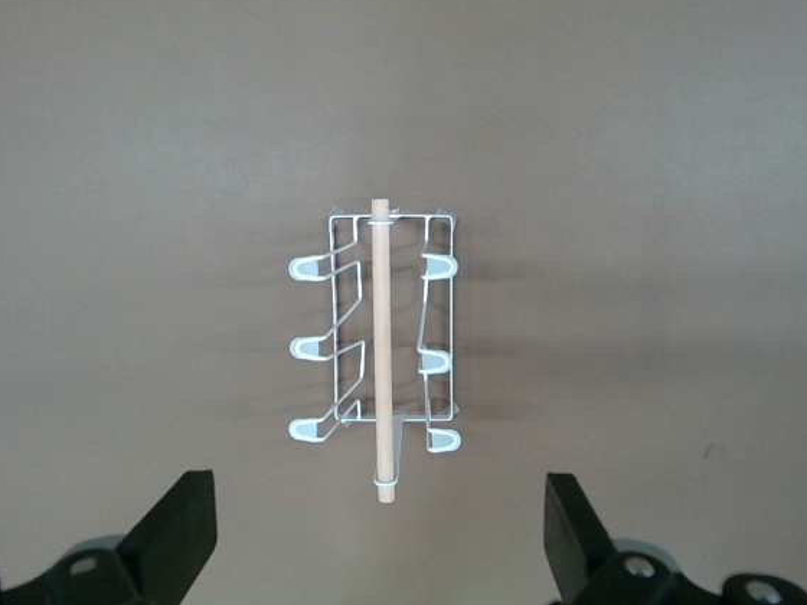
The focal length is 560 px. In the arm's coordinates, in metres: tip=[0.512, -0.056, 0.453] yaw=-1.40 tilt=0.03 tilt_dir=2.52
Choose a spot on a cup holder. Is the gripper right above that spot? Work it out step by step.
Cup holder: at (376, 352)
Where the gripper would land: (414, 307)
Offset right in the picture ≈ -0.026 m
Offset up in the picture ≈ -0.013 m
Picture right, in the arm's axes = (cos(yaw), sin(yaw)) = (cos(-1.40), sin(-1.40)) = (0.170, -0.985)
Picture up, in the arm's axes = (-sin(yaw), cos(yaw)) = (0.985, 0.170)
Move = offset right × picture right + offset up × picture up = -0.026 × (0.170, -0.985) + (-0.013) × (0.985, 0.170) = (-0.017, 0.023) m
Goal = tip + move = (0.512, -0.056) + (-0.017, 0.023) = (0.495, -0.033) m
Distance to move = √((-0.017)² + 0.023²) = 0.029 m
Lined up (within 0.02 m)? 0.029 ≥ 0.02, so no
